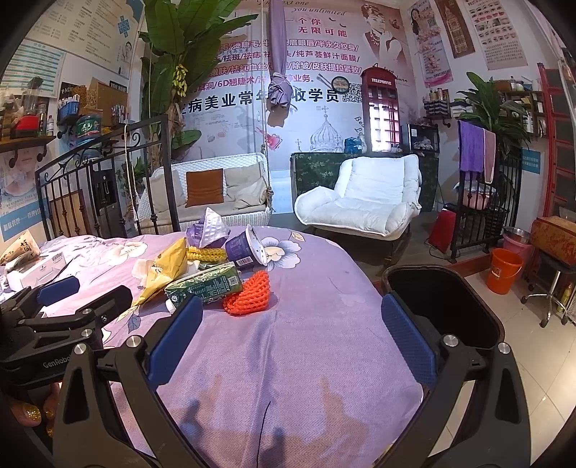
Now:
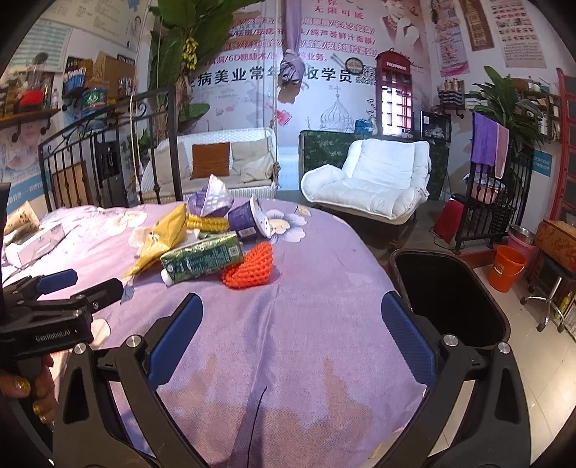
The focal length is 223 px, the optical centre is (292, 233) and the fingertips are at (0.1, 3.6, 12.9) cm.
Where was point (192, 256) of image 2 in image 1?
[194, 287]
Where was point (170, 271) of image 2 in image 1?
[174, 301]
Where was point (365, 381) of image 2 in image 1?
[360, 392]
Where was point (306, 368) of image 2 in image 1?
[305, 383]
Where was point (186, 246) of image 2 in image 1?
[188, 277]
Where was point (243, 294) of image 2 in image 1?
[244, 320]
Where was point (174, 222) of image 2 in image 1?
[176, 255]
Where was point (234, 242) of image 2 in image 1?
[233, 272]
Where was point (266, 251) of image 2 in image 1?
[263, 279]
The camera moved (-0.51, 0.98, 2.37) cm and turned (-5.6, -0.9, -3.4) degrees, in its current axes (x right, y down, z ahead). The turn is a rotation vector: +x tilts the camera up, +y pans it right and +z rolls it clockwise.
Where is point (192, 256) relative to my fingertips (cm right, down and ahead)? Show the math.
In image 1: (194, 287)
Lens distortion: small
With the camera's turn undone = (194, 287) rotated by (5.6, 0.9, 3.4) degrees = (197, 259)
Disparity in x = 197 − 192 = 5 px, too small to triangulate
Depth ≈ 29.5 cm
Right of the camera ≈ -14.4 cm
Down from the camera ≈ 3.4 cm
Offset = (right, down, depth) − fingertips = (-14.4, 3.4, 29.5) − (0.1, 3.6, 12.9) = (-14.5, -0.2, 16.6) cm
Between the fingers? no
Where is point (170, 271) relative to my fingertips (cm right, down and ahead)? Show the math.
In image 1: (174, 301)
Lens distortion: too large to triangulate
Depth ≈ 28.9 cm
Right of the camera ≈ -17.9 cm
Down from the camera ≈ 5.7 cm
Offset = (right, down, depth) − fingertips = (-17.9, 5.7, 28.9) − (0.1, 3.6, 12.9) = (-18.0, 2.1, 16.0) cm
Between the fingers? no
